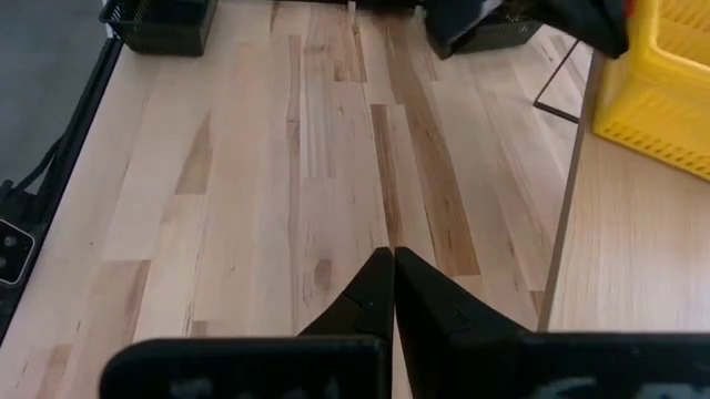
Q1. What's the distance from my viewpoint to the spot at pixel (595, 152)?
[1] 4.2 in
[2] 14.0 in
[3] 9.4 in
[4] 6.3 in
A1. 3

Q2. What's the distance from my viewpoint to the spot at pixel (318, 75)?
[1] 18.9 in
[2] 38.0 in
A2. 1

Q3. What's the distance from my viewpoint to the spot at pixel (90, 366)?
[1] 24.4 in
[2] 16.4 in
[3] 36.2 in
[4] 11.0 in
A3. 4

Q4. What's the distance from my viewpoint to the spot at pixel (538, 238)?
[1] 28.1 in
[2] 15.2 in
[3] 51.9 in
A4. 2

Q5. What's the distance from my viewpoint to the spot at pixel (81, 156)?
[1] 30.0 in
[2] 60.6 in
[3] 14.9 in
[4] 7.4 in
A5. 3

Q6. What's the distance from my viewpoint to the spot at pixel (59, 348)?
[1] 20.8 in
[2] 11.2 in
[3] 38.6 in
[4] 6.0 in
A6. 2

